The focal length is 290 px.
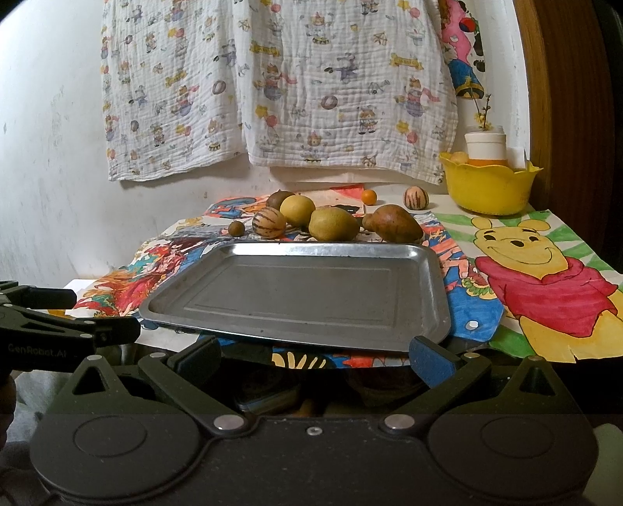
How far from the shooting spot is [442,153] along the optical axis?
0.548 metres

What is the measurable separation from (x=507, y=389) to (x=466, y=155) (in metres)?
0.564

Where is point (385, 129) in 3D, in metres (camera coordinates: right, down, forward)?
(0.149, -0.295, 0.556)

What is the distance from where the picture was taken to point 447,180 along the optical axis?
1.675 feet

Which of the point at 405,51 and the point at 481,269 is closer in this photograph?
the point at 481,269

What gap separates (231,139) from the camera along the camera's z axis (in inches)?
24.67

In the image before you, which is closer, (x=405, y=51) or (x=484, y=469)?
(x=484, y=469)

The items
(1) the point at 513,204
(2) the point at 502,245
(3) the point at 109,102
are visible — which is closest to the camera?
(2) the point at 502,245

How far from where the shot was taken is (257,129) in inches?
22.23

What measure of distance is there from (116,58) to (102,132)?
10.01 inches

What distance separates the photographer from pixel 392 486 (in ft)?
0.123

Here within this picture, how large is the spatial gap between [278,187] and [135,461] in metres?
0.698

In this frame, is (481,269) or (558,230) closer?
(481,269)

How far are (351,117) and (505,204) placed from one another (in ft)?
1.181

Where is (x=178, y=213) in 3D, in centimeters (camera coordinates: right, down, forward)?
(-40.0, -16.0, 77.6)

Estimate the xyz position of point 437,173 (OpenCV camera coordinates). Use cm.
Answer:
(26.9, -21.0, 57.8)

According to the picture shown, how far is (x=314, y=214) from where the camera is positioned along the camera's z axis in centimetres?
40.8

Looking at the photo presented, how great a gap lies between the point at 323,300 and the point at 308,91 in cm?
49.0

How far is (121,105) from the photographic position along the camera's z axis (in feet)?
2.037

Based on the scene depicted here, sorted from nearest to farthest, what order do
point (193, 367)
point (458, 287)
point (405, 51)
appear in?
point (193, 367) < point (458, 287) < point (405, 51)

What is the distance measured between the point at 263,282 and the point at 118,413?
11.33 inches

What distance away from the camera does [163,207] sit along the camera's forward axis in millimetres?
777

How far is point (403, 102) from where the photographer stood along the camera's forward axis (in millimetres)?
517
